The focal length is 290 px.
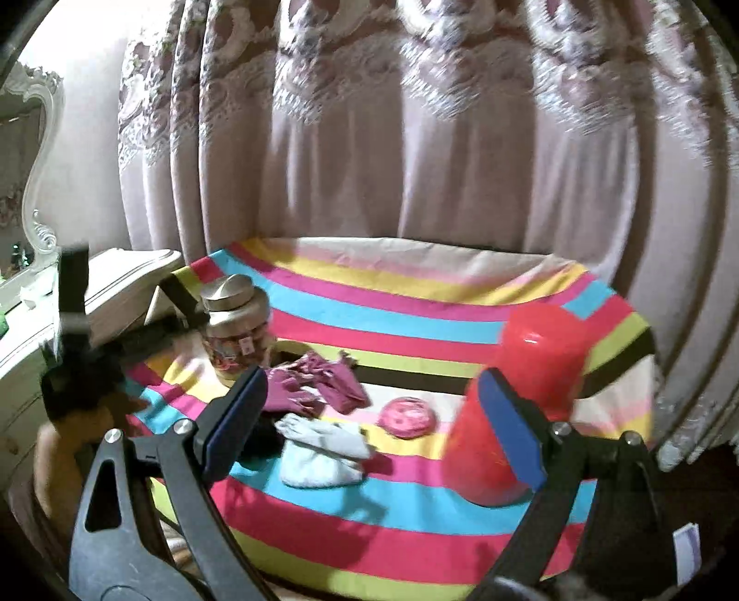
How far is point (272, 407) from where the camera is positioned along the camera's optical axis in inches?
13.34

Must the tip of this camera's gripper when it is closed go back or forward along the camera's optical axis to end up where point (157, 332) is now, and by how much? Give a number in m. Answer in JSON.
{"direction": "forward", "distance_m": 0.026}

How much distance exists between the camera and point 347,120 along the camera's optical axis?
499 mm

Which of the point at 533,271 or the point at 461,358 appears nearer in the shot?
the point at 461,358

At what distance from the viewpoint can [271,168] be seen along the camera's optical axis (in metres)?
0.571

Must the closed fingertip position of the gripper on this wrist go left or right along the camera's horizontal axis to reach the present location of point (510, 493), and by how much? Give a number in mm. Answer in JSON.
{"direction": "right", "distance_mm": 143}

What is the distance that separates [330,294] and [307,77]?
48.0 cm

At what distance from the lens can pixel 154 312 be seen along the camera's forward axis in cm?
39.7

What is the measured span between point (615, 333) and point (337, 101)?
26.27 inches

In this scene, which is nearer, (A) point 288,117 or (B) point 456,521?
(B) point 456,521

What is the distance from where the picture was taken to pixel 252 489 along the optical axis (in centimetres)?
26.2

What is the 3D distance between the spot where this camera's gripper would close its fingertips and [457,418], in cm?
20.3

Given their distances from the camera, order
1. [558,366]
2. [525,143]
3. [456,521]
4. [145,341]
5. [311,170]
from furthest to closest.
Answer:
1. [311,170]
2. [525,143]
3. [456,521]
4. [558,366]
5. [145,341]

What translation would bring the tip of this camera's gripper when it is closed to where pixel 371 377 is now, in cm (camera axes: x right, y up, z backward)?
(-0.5, -11.6, -33.5)

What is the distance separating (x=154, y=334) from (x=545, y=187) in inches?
25.59

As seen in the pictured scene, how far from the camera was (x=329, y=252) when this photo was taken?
0.651 metres

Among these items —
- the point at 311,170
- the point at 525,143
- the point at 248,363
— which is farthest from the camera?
the point at 311,170

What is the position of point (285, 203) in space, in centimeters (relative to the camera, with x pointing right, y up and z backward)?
(-20.3, 19.3, -61.3)

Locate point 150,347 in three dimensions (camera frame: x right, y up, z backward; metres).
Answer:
(-0.155, -0.042, -0.149)

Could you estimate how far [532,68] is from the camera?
0.368 meters

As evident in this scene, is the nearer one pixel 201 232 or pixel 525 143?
pixel 525 143

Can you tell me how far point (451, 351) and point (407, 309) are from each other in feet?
0.490

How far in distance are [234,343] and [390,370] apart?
0.862 feet

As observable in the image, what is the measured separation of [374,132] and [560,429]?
580mm

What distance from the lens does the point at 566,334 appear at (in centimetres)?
18.1

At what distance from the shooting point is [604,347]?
14.36 inches

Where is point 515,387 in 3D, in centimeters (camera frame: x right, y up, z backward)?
(11.4, -8.0, -19.8)
